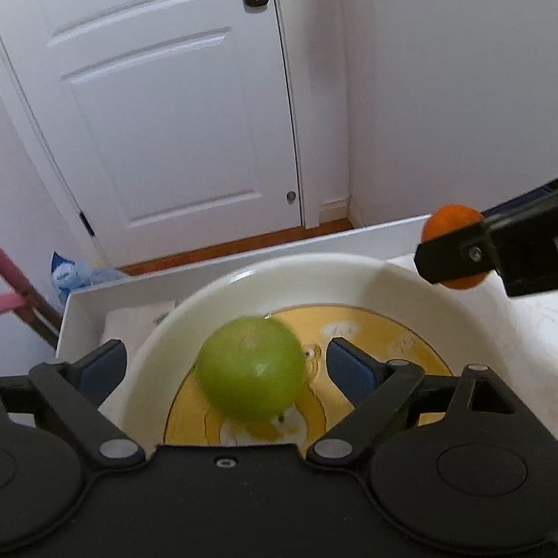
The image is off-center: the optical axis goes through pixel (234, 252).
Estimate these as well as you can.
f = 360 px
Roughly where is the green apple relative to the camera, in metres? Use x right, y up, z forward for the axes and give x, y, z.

0.010, -0.046, 0.151

